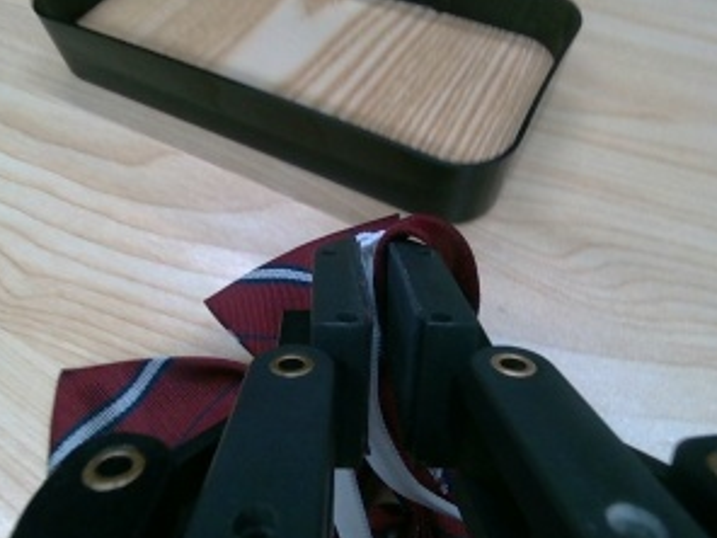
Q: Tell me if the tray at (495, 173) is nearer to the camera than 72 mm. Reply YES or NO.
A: NO
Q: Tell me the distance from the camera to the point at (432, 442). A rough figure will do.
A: 82 mm
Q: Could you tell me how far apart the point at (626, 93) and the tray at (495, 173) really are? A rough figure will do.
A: 92 mm
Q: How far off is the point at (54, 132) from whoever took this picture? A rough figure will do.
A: 204 mm
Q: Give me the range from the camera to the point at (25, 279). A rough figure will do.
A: 169 mm
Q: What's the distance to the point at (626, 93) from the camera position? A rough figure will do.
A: 211 mm
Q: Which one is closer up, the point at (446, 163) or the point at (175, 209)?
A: the point at (446, 163)
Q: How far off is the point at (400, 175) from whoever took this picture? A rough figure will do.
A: 166 mm
